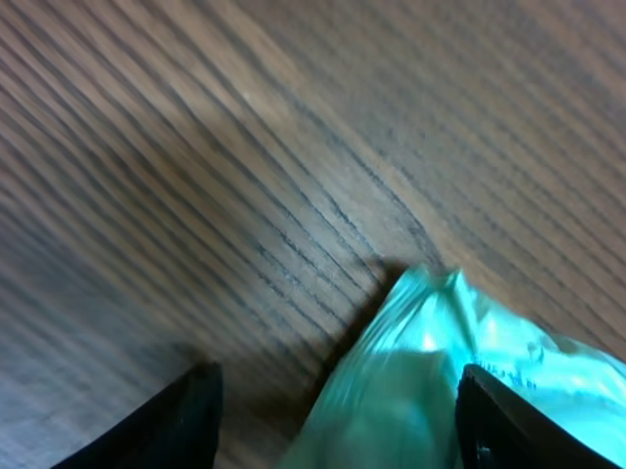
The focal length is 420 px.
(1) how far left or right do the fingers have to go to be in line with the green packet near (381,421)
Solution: right by 1.1cm
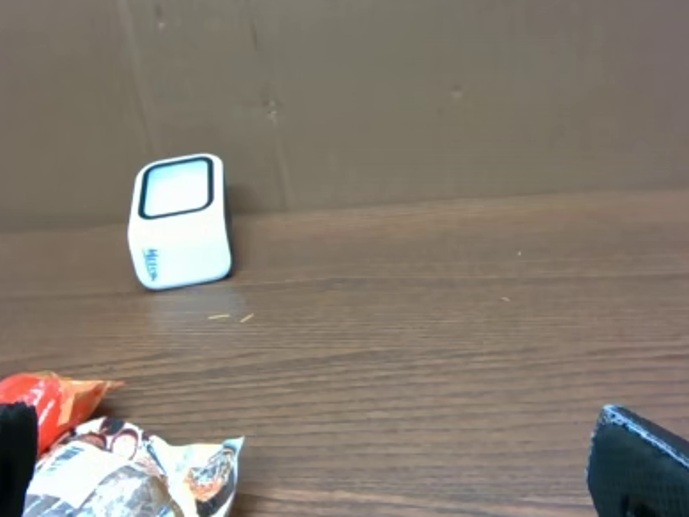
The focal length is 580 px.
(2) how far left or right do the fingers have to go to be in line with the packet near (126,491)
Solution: left by 8.8cm
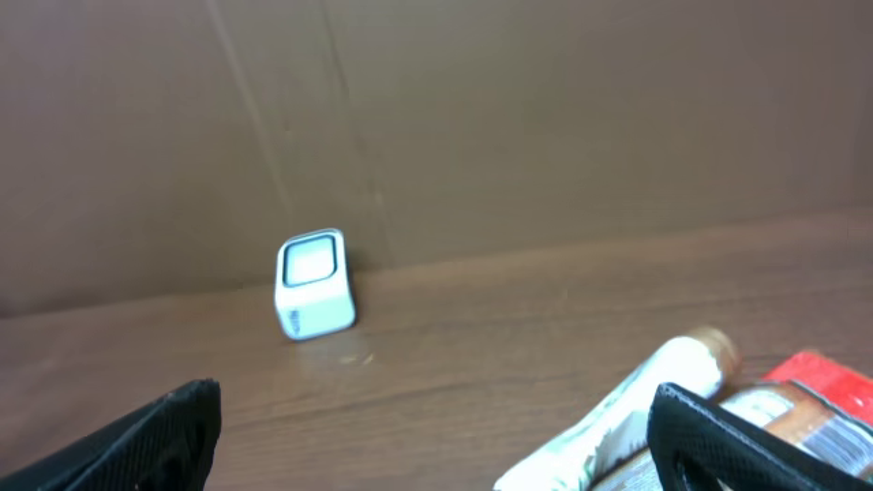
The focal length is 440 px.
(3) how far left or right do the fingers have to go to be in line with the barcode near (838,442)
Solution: right by 25.0cm
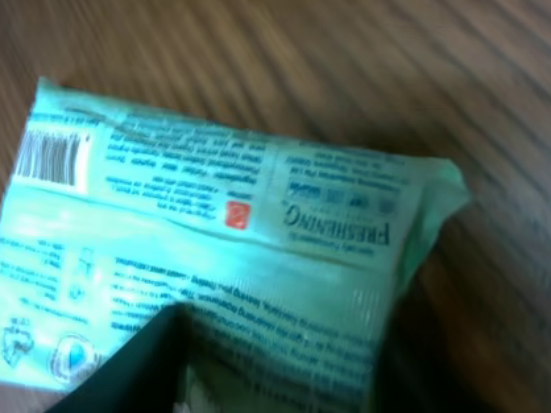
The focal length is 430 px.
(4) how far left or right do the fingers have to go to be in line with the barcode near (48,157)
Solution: left by 5.6cm
